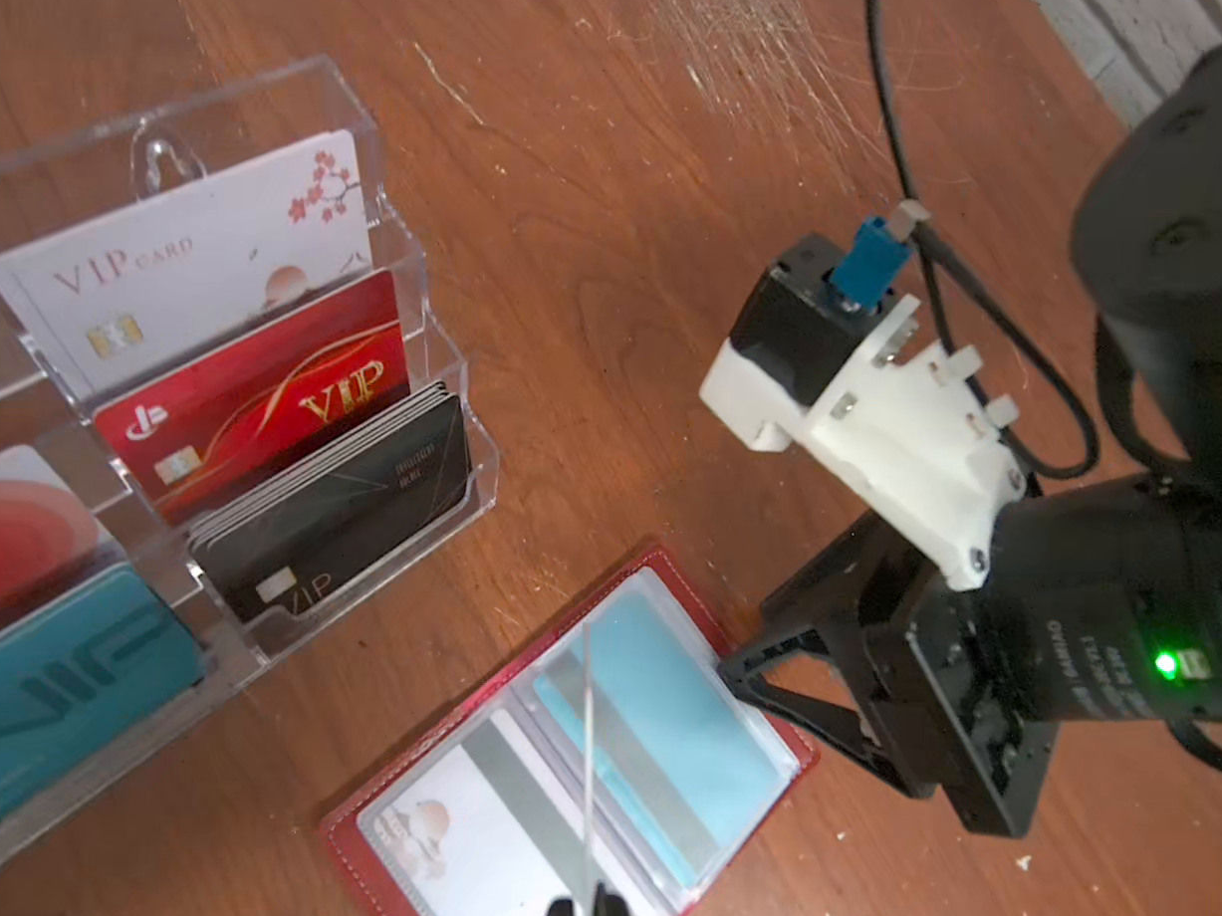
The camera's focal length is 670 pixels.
In this wrist photo, which way must the black credit card at [278, 559] be shifted sideways to sit at the horizontal centre? Return JSON. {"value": "right"}
Which direction in the image, down or up, should the black credit card at [278, 559] be moved toward the white VIP card at [137, 285]? Return JSON. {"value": "up"}
